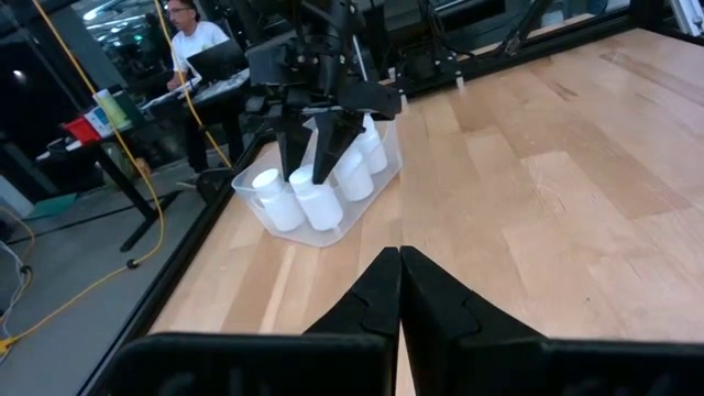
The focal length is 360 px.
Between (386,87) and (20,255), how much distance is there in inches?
179.66

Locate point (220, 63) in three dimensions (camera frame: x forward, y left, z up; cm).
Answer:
(222.7, 84.8, 87.1)

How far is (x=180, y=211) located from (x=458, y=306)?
10.597 feet

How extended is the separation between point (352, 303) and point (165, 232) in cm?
302.2

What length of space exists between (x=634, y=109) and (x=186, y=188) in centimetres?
349.6

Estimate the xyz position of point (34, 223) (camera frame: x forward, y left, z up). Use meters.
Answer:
(4.072, 3.712, -0.258)

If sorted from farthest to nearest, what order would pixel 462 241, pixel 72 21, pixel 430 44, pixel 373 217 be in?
pixel 72 21
pixel 430 44
pixel 373 217
pixel 462 241

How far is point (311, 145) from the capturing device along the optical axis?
433 millimetres

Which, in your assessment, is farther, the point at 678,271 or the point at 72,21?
the point at 72,21

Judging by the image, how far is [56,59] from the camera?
11.120ft

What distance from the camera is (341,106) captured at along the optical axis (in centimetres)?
34.8

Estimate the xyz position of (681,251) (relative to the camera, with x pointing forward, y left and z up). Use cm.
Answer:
(25.2, -23.4, -3.6)

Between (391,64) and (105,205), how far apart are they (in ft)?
13.304

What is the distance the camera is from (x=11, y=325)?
7.786ft

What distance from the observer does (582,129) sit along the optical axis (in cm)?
41.4

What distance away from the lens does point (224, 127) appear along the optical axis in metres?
2.354

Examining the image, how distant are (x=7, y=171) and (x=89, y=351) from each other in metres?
3.337

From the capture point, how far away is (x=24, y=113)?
361.4 cm

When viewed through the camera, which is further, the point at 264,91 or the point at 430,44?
the point at 430,44

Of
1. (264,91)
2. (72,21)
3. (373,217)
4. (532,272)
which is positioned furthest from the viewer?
(72,21)

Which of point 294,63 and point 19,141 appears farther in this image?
point 19,141

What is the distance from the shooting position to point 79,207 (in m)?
4.011

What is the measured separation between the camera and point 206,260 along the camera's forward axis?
465 millimetres
